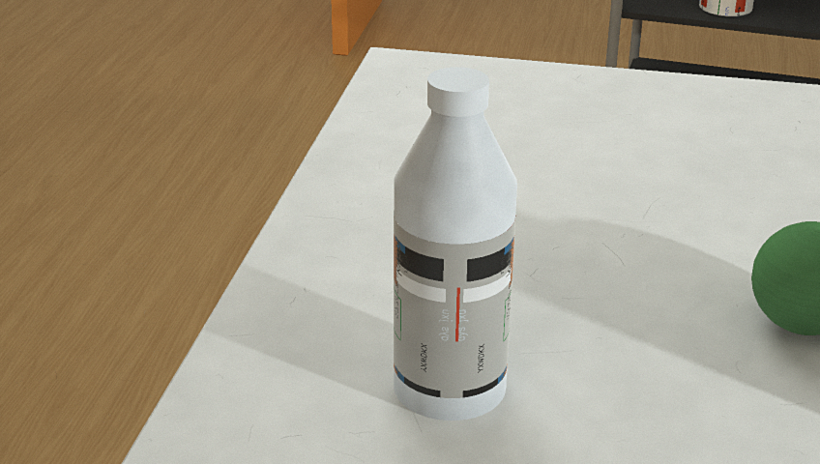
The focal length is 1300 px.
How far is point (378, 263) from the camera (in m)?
0.836
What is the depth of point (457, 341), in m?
0.672
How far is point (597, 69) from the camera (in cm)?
111.1
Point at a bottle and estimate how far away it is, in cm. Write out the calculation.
Location: (453, 256)
Edge pixels: (455, 67), (455, 420)
Apparent span = 420 - 67 = 353 px
True span ~ 19.0 cm
Depth = focal length * true span / apparent span = 1300 * 19.0 / 353 = 70.0 cm
